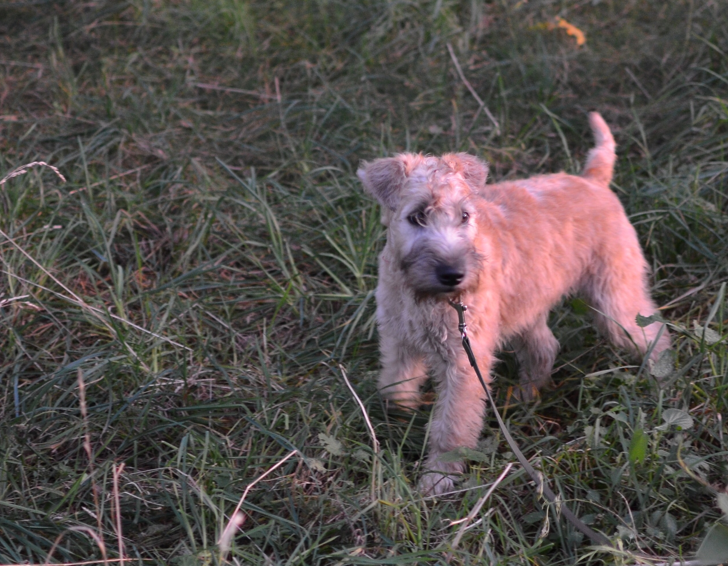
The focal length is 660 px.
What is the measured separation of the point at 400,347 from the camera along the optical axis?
347 centimetres

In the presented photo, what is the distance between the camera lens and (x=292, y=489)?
3.00 metres

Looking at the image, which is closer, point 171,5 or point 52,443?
point 52,443

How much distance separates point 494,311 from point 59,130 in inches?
155

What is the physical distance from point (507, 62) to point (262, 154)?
2397 millimetres

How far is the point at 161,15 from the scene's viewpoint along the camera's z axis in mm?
6587

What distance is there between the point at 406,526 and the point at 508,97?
425 cm

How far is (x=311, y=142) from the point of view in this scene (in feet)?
17.2

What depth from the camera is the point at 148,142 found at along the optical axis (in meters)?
5.31

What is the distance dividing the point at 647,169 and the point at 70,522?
14.8 ft

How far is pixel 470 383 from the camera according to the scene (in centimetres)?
330

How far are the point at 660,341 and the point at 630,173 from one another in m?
1.59

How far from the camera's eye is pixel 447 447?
327 cm

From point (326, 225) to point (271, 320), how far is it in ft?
2.66

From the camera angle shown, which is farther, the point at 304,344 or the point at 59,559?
the point at 304,344

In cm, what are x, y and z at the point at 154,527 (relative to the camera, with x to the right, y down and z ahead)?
(-91, 106, 287)

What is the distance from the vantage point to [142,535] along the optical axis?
2.85 metres

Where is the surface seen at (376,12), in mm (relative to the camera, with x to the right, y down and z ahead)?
(126, -2629, 6431)

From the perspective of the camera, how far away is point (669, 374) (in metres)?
3.36

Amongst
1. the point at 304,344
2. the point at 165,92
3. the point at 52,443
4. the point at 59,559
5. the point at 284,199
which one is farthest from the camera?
the point at 165,92

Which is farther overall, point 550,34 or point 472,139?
point 550,34

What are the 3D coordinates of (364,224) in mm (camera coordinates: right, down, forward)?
(0, -406, 4617)

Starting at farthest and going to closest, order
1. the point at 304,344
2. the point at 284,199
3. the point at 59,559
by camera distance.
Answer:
the point at 284,199 → the point at 304,344 → the point at 59,559
